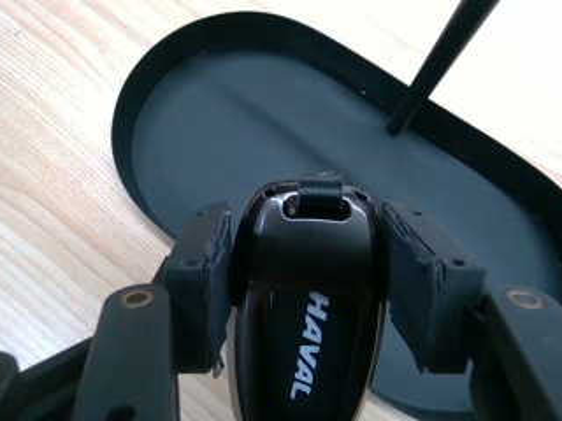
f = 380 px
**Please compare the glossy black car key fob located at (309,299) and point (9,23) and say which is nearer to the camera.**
Going with the glossy black car key fob located at (309,299).

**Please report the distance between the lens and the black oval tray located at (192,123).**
It's roughly 253 millimeters from the lens.

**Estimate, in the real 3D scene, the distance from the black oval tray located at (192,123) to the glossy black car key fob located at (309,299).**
~194 millimeters

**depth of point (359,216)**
About 90 millimeters from the camera.

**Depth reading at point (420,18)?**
It's roughly 271 millimeters from the lens.

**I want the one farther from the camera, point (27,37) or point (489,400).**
That would be point (27,37).

